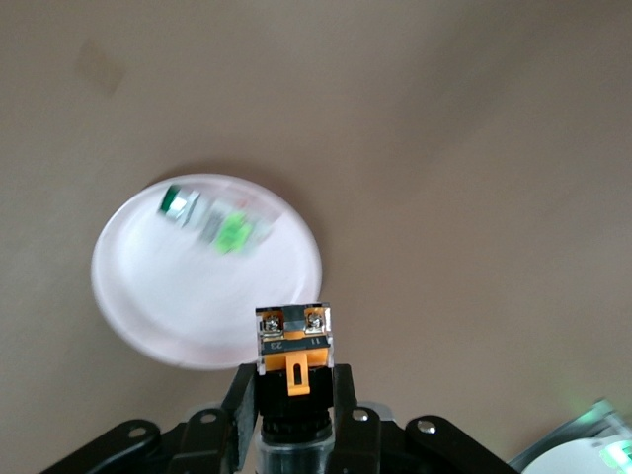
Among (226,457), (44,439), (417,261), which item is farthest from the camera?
(44,439)

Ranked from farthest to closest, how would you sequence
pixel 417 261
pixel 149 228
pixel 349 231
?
pixel 417 261 > pixel 349 231 > pixel 149 228

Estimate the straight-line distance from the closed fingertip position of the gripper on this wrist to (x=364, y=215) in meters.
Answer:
0.198

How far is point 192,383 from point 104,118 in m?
0.260

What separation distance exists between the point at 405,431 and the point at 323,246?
0.239 metres

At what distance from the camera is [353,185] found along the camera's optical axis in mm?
324

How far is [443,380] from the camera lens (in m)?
0.432

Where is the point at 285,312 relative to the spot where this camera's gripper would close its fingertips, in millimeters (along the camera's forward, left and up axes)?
(2, 4, 31)

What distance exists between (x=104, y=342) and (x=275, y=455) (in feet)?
0.909

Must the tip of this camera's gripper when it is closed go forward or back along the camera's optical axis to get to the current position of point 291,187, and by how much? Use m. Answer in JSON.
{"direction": "forward", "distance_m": 0.152}

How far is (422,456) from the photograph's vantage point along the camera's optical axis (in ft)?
0.334

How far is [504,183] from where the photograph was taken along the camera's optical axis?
341 millimetres

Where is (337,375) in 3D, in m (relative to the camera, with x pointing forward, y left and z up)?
(0.147, -0.007, -0.052)

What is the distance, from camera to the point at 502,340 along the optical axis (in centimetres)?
41.9

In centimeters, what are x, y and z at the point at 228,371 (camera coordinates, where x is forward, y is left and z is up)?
(38.7, 9.2, -13.2)

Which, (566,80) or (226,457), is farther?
(566,80)

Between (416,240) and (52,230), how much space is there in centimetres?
30.7

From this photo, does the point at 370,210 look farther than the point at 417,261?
No

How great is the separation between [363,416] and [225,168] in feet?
0.769

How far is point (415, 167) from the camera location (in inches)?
12.77

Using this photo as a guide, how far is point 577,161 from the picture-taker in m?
0.342

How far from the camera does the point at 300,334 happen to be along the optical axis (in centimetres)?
16.1

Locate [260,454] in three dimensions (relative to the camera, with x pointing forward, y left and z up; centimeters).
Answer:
(15.0, 2.3, -8.4)

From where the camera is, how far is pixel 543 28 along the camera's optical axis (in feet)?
0.958

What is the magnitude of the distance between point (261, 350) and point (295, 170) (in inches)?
7.34

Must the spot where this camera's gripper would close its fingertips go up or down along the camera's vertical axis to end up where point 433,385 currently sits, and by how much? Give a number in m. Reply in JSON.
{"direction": "down", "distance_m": 0.102}

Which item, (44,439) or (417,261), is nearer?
(417,261)
